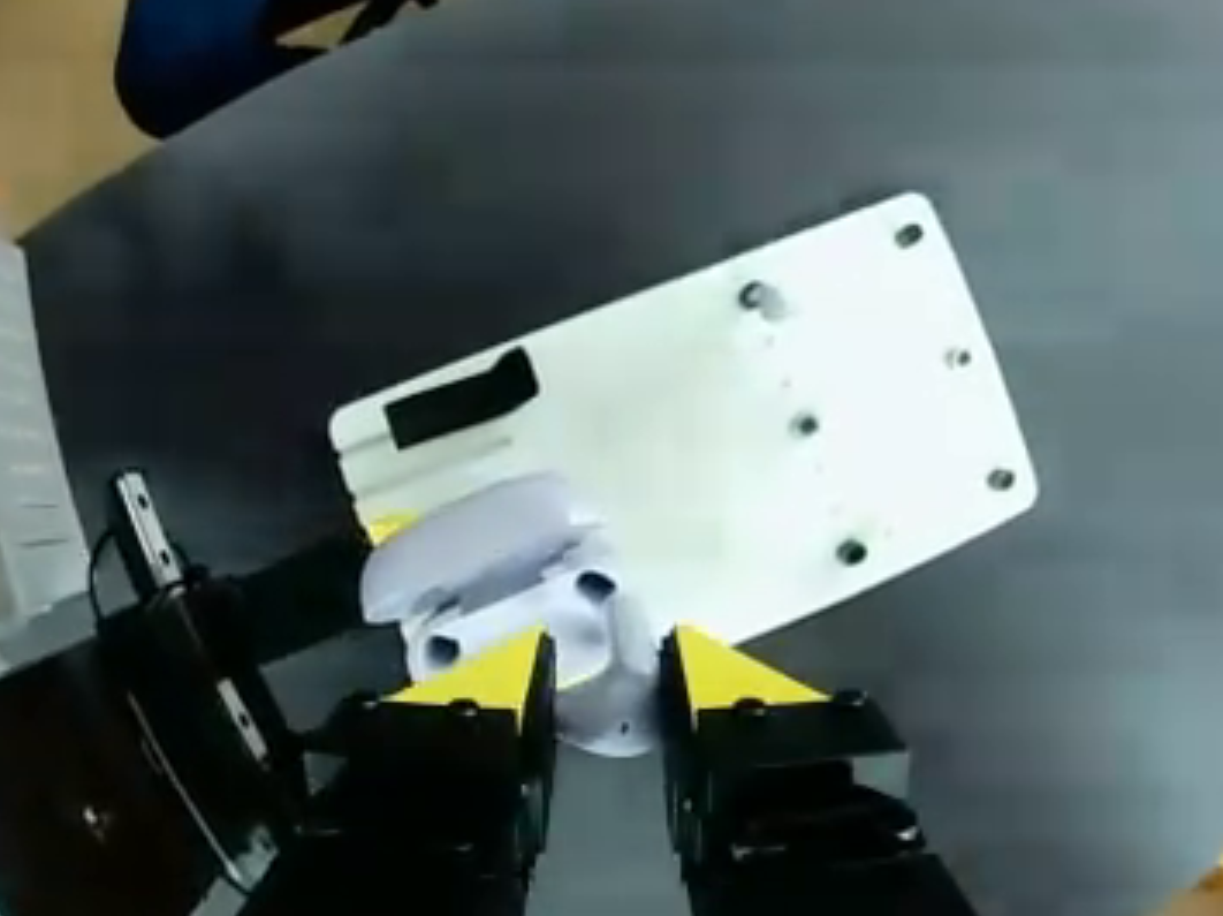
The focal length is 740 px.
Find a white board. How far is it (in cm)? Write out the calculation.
Pixel: (779, 451)
Edges: (627, 299), (750, 637)
Apparent size = sqrt((750 - 627)^2 + (637 - 299)^2) = 360 px
Actual size: about 15.9 cm
Distance = focal length * actual size / apparent size = 740 * 15.9 / 360 = 32.7 cm
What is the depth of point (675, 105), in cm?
33.6
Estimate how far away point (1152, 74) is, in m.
0.338
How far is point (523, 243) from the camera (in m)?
0.330
